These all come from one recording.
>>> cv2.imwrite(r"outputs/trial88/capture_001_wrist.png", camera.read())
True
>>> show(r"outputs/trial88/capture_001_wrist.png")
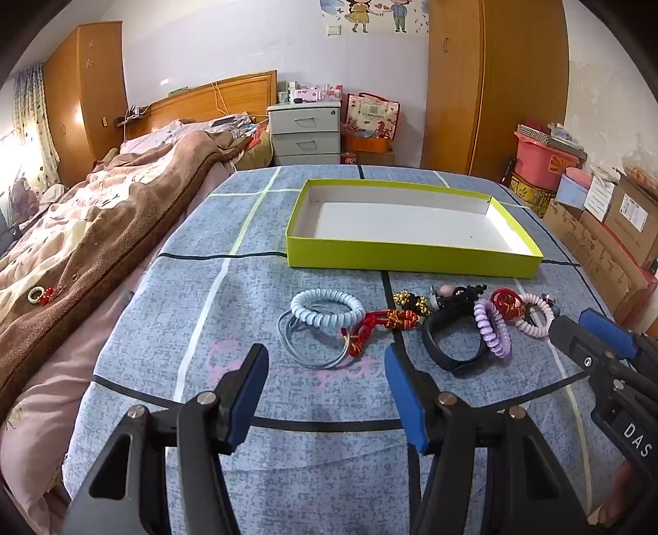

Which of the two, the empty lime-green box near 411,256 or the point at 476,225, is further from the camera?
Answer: The point at 476,225
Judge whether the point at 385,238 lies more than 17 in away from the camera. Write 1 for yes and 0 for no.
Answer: 0
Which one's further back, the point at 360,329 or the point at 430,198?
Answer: The point at 430,198
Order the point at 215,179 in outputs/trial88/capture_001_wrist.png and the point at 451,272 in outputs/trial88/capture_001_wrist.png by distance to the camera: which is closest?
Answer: The point at 451,272 in outputs/trial88/capture_001_wrist.png
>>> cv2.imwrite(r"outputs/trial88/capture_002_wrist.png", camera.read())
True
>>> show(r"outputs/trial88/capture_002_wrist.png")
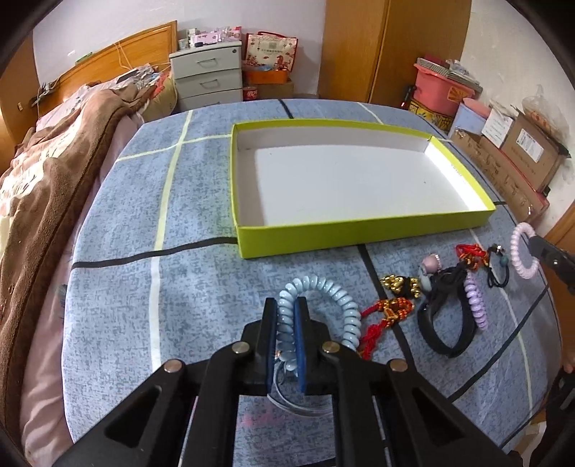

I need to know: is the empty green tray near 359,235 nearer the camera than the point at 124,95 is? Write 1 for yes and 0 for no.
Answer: 1
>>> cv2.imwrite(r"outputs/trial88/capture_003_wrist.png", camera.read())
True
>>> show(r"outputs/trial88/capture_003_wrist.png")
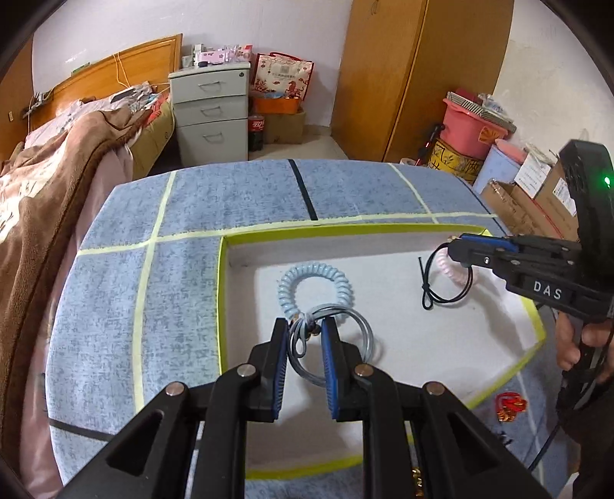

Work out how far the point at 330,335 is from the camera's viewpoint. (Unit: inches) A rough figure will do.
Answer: 4 in
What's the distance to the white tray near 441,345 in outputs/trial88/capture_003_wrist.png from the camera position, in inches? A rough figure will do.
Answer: 6 in
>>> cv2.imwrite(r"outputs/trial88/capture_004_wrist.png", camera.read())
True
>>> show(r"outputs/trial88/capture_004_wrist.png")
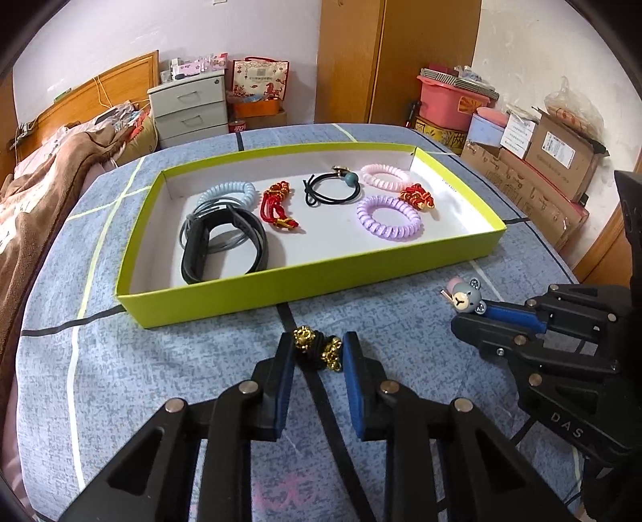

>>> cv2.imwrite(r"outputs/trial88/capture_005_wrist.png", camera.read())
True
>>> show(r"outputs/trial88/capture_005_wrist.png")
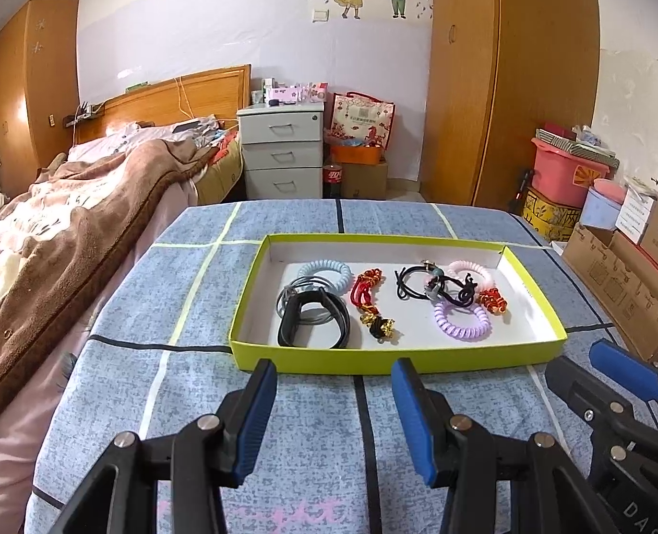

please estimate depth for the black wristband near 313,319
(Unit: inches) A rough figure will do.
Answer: 10 in
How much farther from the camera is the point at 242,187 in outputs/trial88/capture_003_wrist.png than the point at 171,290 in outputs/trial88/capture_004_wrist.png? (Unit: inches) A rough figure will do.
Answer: 6 in
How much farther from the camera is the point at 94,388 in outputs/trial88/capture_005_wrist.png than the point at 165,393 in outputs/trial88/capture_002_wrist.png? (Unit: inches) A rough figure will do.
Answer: 5 in
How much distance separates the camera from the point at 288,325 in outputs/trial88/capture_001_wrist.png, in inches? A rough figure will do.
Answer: 8 in
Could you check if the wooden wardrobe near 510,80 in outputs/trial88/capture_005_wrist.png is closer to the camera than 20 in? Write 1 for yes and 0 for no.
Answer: 0
